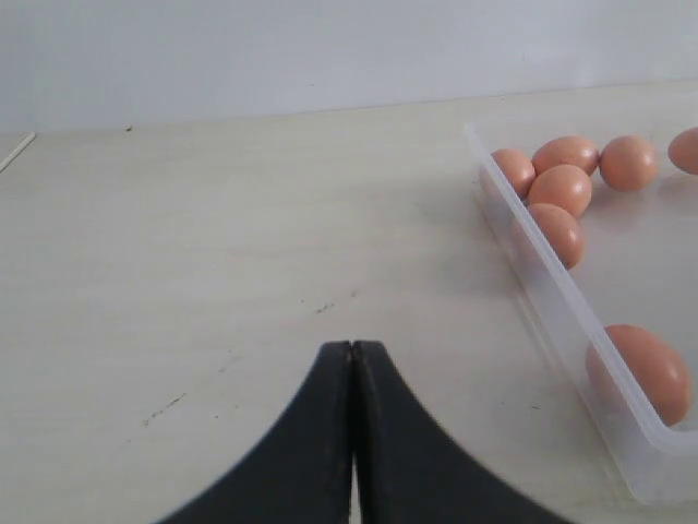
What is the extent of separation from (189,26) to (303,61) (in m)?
0.132

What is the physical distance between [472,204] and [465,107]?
229mm

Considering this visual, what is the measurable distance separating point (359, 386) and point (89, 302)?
359 mm

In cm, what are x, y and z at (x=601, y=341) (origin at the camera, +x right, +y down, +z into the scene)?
(11.9, 4.8, 25.3)

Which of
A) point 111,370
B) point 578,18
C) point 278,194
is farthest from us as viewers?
point 578,18

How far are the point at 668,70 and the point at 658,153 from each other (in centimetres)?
26.5

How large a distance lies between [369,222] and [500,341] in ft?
0.529

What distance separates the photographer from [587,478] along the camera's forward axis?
25.9cm

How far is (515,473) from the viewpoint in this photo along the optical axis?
0.871 ft

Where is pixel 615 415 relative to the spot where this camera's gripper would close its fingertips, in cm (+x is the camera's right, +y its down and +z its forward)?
(13.0, 5.5, 14.6)

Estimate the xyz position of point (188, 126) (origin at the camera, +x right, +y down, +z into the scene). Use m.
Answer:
(-0.196, -0.137, 0.664)

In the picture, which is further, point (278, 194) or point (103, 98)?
point (103, 98)

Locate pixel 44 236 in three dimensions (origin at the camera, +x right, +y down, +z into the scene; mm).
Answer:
(-266, -1, 476)

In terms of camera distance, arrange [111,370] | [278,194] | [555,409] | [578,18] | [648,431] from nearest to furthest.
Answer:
[648,431]
[555,409]
[111,370]
[278,194]
[578,18]

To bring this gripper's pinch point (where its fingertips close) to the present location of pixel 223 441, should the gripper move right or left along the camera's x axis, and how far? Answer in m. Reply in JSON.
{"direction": "left", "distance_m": 0.069}

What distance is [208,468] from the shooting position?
281 millimetres

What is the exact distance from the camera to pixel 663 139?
0.499 metres

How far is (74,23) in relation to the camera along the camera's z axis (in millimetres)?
599

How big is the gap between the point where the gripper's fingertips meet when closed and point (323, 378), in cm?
2.4

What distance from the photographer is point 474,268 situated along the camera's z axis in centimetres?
39.7

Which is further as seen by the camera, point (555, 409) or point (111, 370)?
point (111, 370)

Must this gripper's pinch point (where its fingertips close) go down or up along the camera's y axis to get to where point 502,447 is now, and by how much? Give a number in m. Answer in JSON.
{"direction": "down", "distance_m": 0.076}

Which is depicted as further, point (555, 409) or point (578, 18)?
point (578, 18)

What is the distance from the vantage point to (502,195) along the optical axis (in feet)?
1.238

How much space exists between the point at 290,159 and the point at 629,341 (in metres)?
0.379

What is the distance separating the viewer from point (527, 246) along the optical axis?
35.4 centimetres

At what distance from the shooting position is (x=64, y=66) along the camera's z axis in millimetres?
628
